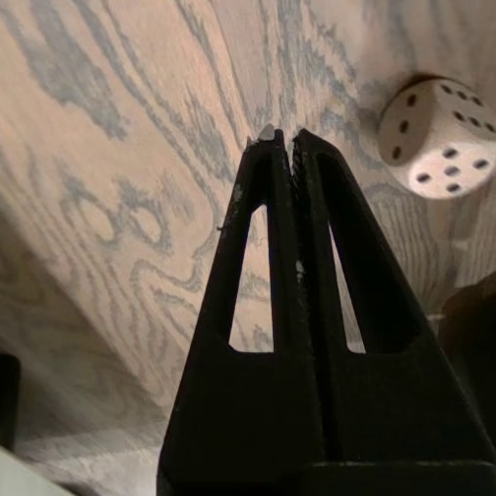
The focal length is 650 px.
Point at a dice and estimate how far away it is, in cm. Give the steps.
Location: (439, 138)
Opposite edges: (396, 92), (480, 185)
Size in the image = √((480 - 396)² + (185 - 92)²) = 125 px
True size ≈ 6.8 cm
Distance from the camera = focal length · true size / size in the image = 650 · 6.8 / 125 = 35.4 cm
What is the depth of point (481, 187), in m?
0.434
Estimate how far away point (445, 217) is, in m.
0.458
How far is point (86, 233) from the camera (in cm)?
44.3
